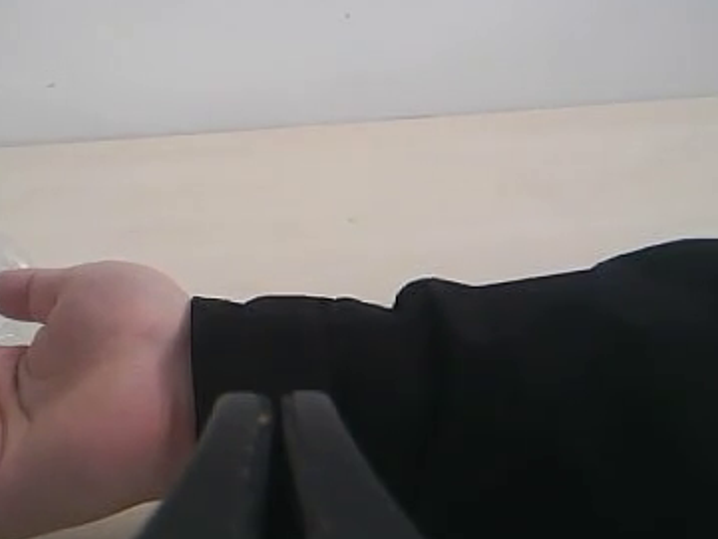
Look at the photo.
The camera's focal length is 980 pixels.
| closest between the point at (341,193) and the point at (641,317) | the point at (641,317) |
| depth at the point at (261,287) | 18.5 inches |
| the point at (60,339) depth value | 10.3 inches |
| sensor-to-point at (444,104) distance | 25.5 inches |
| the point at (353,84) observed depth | 24.5 inches |
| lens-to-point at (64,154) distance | 23.0 inches |
